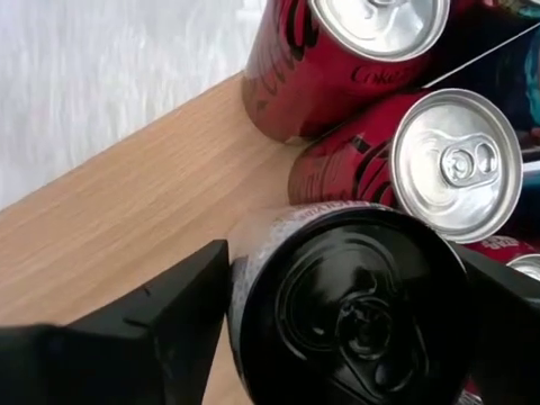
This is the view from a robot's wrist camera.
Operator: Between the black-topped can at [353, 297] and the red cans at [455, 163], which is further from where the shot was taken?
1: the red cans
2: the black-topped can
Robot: 1
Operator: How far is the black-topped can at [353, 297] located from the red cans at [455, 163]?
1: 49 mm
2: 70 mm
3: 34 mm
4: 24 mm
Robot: 2
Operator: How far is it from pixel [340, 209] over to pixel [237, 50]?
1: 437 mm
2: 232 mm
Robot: 2
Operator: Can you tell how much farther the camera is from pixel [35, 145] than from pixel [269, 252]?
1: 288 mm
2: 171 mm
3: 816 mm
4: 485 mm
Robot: 2
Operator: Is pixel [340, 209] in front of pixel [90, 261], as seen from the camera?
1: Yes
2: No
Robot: 1
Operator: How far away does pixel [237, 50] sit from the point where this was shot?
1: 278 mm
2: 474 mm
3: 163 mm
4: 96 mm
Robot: 1
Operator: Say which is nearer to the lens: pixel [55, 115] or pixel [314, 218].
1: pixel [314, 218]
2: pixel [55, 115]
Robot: 1
